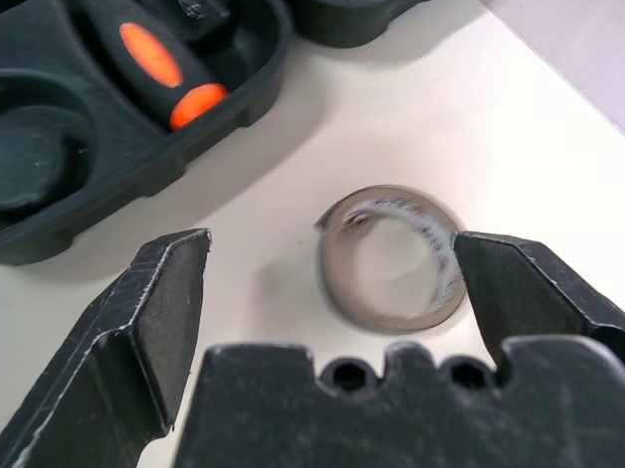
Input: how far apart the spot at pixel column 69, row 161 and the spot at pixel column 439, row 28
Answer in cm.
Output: They're about 16.3 cm apart.
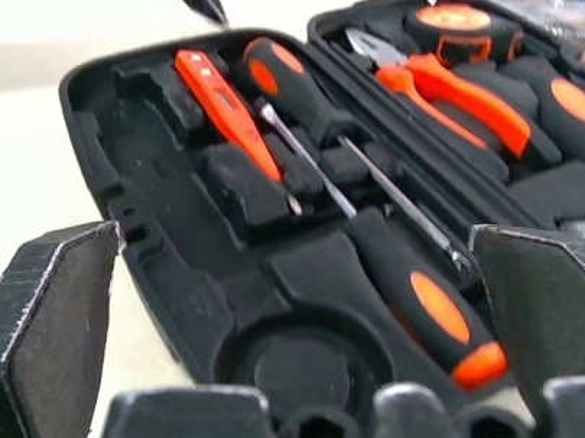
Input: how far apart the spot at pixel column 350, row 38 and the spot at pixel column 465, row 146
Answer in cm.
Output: They're about 11.5 cm apart.
